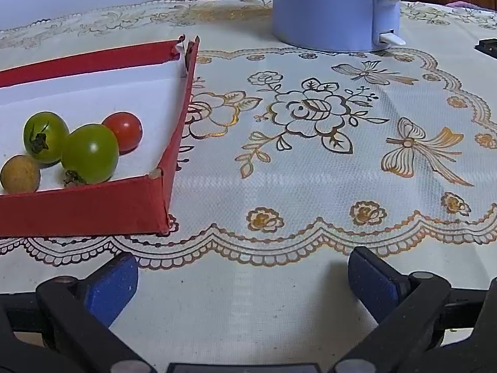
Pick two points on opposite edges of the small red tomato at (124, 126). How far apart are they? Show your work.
Physical span ~ 2.5 cm
Endpoints: (115, 112), (136, 146)
Span in the image = sqrt((136 - 115)**2 + (146 - 112)**2) = 40 px
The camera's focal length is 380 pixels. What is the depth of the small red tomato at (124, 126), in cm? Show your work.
Depth = focal length * physical span / span in the image = 380 * 2.5 / 40 = 23.8 cm
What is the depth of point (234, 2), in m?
0.565
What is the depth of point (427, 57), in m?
0.358
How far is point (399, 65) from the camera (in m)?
0.338
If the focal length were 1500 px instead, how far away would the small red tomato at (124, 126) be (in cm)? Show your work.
Depth = focal length * physical span / span in the image = 1500 * 2.5 / 40 = 93.8 cm
